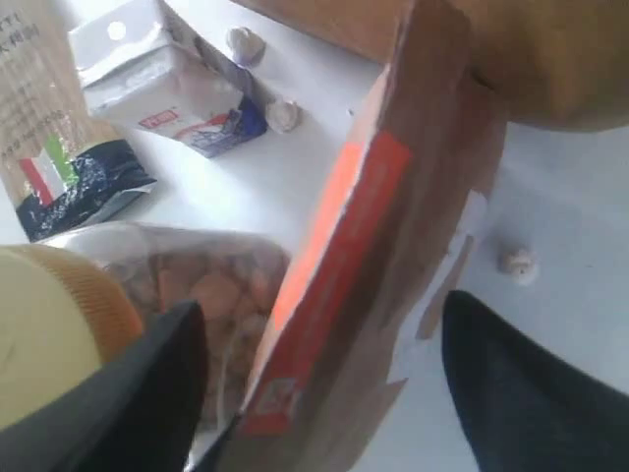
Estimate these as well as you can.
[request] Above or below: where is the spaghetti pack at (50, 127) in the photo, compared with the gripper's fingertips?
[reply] above
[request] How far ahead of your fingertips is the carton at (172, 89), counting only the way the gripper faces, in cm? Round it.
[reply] 10 centimeters
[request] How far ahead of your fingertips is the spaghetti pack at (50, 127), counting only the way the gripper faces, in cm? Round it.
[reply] 20 centimeters
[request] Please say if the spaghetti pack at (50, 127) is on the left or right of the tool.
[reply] left
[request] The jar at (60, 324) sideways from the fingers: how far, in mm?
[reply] left 63 millimeters
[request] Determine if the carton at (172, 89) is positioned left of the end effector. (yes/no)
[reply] yes
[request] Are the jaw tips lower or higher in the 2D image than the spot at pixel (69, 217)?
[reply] lower
